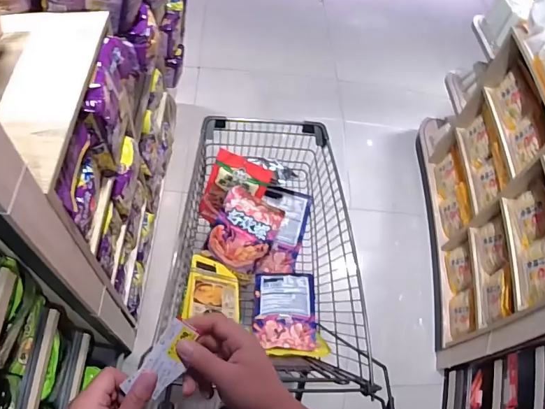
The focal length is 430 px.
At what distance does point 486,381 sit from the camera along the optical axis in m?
1.436

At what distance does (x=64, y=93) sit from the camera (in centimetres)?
67.3

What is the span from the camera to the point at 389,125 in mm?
2068

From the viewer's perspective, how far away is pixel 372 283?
2328 millimetres

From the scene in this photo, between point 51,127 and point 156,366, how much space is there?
1.448 feet

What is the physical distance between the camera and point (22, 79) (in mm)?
672

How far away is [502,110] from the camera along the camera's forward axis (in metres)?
1.405

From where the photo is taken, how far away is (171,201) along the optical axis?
1779 millimetres

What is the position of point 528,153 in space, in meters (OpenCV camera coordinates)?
(0.893, -0.149, 1.258)

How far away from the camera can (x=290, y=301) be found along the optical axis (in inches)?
46.46

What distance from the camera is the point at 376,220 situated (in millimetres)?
2130

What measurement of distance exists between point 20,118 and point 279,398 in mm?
605

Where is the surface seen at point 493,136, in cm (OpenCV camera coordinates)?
(86.5, -23.2, 146.4)

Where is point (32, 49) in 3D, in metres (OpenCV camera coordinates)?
(-0.458, -0.313, 0.713)
